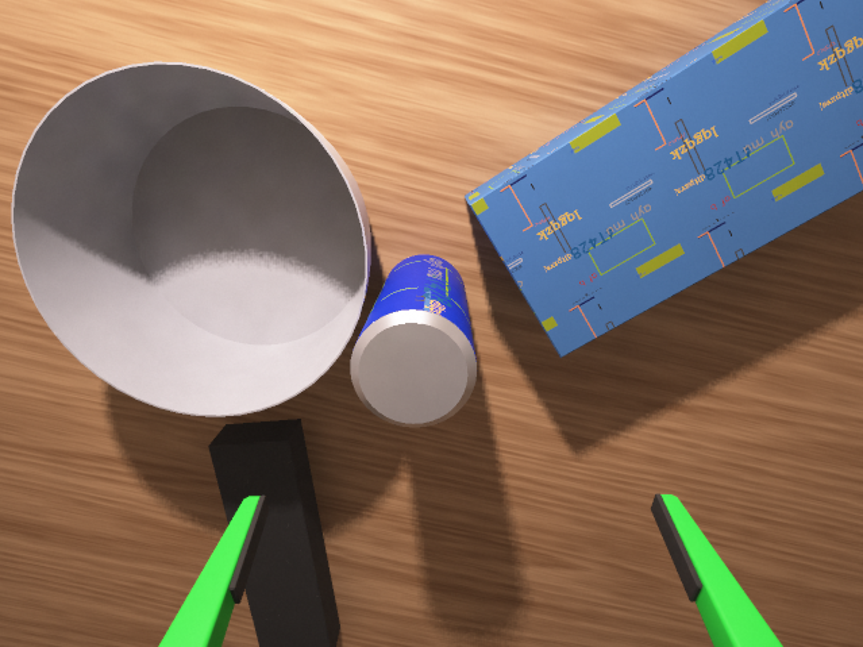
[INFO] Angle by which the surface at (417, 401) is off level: 0°
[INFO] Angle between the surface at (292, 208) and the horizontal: 0°
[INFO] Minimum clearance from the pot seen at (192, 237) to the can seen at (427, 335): 0.004 m
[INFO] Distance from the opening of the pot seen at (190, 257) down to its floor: 0.080 m
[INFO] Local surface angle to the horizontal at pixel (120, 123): 82°
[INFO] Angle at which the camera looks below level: 72°
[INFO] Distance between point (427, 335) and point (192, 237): 0.199 m
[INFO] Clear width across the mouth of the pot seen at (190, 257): 0.168 m
